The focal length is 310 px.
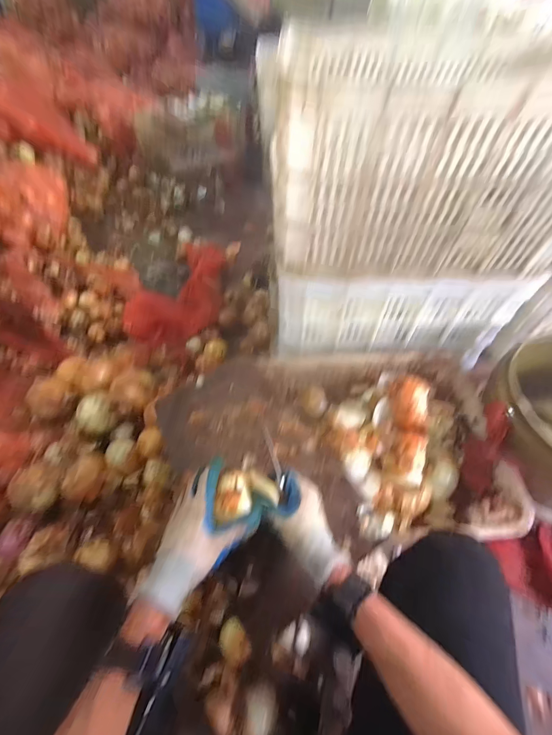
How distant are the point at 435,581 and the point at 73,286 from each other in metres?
1.20

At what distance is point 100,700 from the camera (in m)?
0.28

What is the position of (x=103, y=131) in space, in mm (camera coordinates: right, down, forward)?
(-886, -1217, 1611)

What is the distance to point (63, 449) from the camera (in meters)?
0.72

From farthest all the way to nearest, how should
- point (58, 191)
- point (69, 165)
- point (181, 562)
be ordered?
1. point (69, 165)
2. point (58, 191)
3. point (181, 562)

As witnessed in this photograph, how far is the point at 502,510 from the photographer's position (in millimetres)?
543

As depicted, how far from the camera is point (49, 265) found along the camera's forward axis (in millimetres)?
1016

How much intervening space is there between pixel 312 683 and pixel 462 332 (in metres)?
0.78

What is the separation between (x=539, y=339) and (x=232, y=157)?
1.58m

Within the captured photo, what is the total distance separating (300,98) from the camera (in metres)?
0.39

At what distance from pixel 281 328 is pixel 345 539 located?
0.46m

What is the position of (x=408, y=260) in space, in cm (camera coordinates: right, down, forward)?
(23.9, -19.4, 56.5)

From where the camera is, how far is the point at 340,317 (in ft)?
2.23

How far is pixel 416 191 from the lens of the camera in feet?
1.55

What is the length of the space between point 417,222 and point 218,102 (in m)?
1.56

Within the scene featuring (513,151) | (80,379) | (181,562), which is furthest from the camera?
(80,379)

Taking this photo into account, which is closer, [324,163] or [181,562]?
[181,562]

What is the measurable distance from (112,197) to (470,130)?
5.470 feet

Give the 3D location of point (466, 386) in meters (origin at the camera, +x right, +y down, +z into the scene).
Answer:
(0.390, 0.039, 0.643)

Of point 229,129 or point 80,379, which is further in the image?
point 229,129

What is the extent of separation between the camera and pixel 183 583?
13.27 inches

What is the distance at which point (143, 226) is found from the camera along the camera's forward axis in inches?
58.26

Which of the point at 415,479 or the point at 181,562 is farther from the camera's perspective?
the point at 415,479
